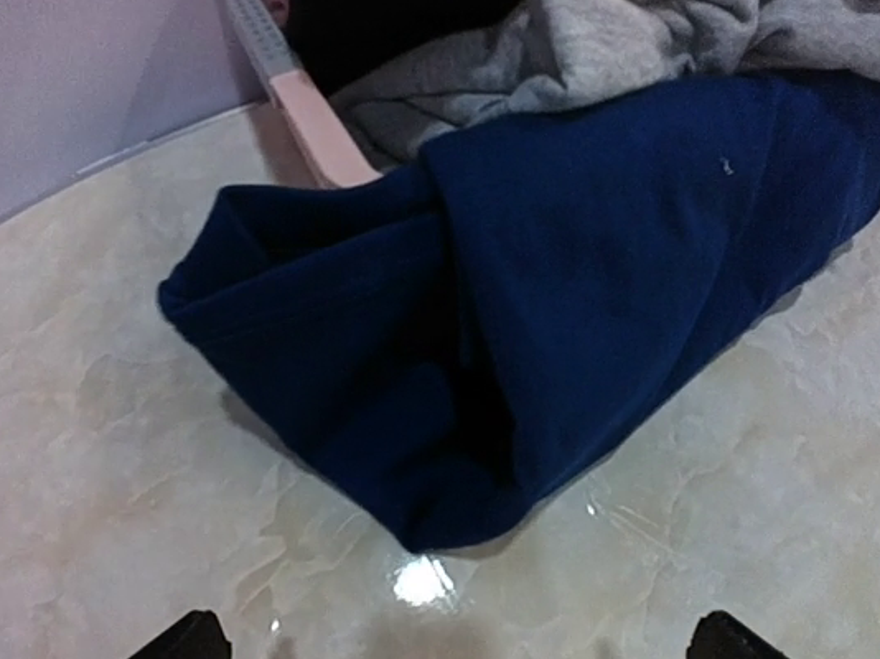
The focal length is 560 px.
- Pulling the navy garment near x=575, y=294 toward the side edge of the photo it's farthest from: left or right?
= left
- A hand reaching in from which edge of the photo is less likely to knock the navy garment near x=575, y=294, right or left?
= left
